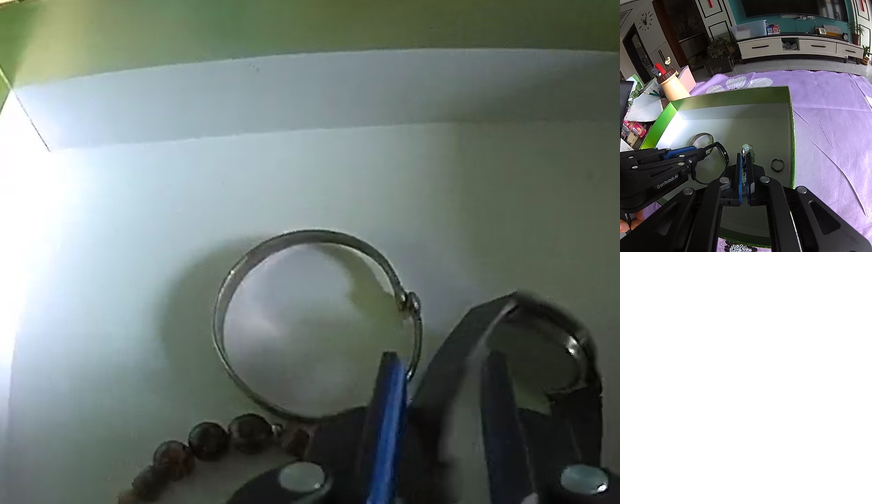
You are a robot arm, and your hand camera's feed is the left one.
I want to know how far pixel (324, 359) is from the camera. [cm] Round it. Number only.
17

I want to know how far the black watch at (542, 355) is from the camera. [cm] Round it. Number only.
13

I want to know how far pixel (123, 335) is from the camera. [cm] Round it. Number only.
17

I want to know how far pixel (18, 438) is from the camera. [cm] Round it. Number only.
16

